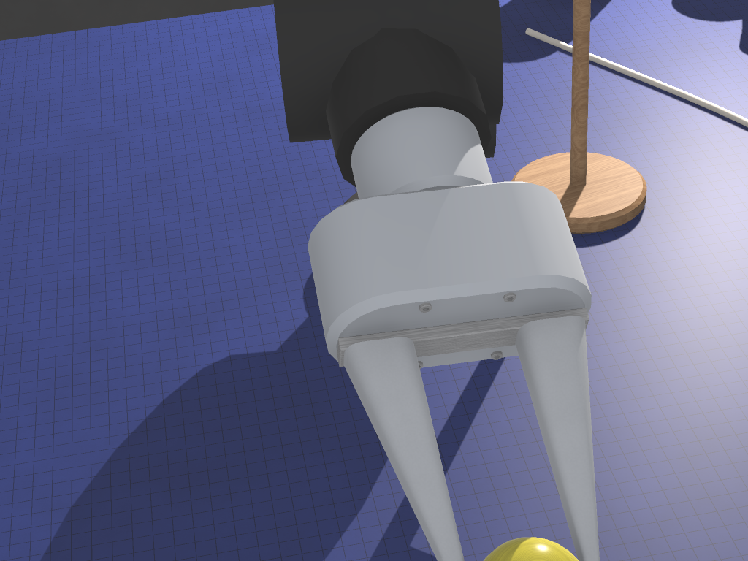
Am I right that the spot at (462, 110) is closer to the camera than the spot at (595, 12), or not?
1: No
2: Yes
2
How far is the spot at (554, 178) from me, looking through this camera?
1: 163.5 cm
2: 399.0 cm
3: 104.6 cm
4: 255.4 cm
3
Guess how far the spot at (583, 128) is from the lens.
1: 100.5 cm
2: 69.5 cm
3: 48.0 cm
1
